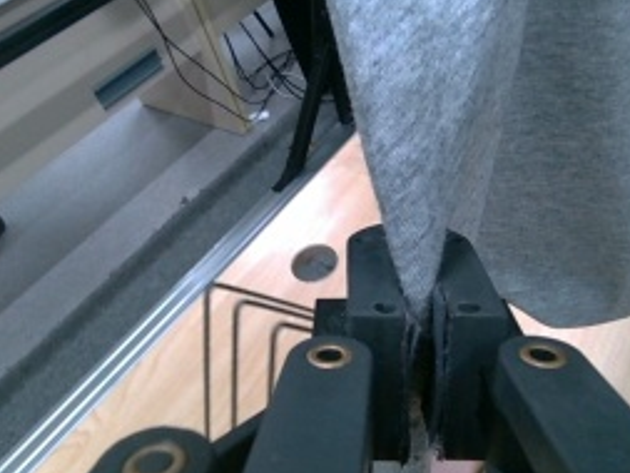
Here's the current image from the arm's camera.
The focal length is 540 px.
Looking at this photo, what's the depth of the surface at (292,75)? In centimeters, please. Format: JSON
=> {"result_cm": 201.8}
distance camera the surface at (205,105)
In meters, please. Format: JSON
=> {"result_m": 1.840}
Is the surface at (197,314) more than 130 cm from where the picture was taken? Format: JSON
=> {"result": false}
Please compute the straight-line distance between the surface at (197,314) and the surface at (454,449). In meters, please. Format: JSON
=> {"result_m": 0.493}
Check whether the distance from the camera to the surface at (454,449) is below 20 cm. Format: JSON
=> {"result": true}
